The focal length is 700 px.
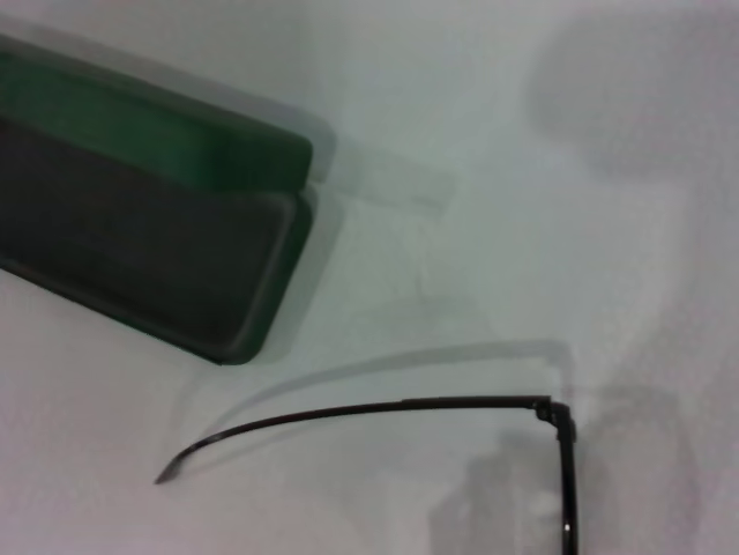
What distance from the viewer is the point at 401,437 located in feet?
0.800

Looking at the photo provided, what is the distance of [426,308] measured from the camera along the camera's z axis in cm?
24.7

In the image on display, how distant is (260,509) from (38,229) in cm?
13.5

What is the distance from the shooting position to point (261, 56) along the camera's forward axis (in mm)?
270

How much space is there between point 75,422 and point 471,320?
6.12 inches

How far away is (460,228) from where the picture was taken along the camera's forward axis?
0.815ft

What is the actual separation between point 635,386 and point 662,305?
0.028 m

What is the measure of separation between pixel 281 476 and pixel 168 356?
6.3 centimetres

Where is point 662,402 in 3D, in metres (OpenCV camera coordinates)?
(0.093, 0.040, 0.229)

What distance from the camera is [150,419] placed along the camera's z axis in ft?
0.863

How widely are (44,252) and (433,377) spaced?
15.5 cm

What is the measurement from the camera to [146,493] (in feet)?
0.844

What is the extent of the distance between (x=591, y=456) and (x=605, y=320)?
4.5 cm

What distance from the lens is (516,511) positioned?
0.234 meters

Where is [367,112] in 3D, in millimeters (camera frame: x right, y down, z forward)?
(-4, -61, 257)

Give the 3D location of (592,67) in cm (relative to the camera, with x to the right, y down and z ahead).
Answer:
(7.5, -7.4, 24.5)

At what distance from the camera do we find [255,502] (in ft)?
0.823

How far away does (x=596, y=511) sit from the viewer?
0.229 meters
